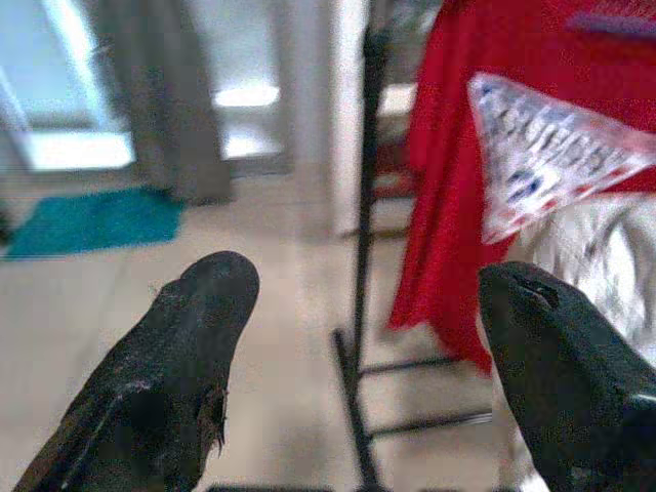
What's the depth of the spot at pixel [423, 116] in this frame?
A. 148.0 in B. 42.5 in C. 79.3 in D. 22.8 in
D
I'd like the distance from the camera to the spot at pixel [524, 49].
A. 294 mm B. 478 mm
B
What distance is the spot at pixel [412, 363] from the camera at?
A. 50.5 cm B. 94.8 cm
B
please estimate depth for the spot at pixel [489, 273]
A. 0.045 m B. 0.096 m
B
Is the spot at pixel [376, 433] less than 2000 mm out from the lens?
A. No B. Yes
B
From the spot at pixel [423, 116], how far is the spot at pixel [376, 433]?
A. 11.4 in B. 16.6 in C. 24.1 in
C
